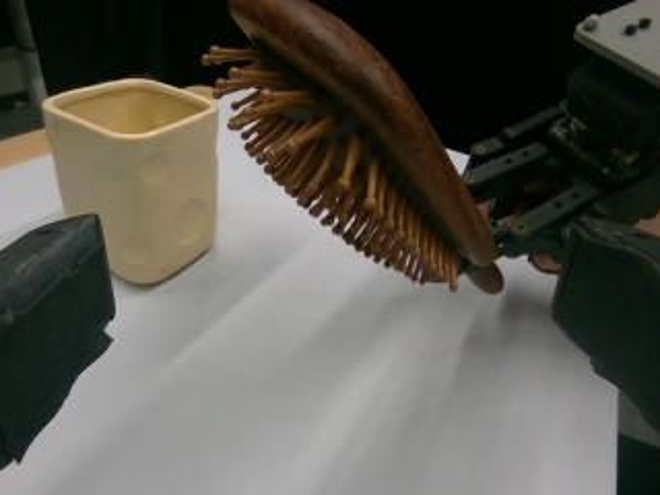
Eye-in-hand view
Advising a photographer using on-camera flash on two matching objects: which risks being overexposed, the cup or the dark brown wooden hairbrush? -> The dark brown wooden hairbrush.
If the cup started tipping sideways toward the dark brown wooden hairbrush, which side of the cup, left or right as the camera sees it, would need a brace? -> Right.
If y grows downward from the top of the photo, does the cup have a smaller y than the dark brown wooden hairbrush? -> No.
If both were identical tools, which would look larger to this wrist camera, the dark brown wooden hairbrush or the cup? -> The dark brown wooden hairbrush.
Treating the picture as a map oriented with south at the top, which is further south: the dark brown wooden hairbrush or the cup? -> The dark brown wooden hairbrush.
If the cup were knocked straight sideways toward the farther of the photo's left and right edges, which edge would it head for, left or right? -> Right.
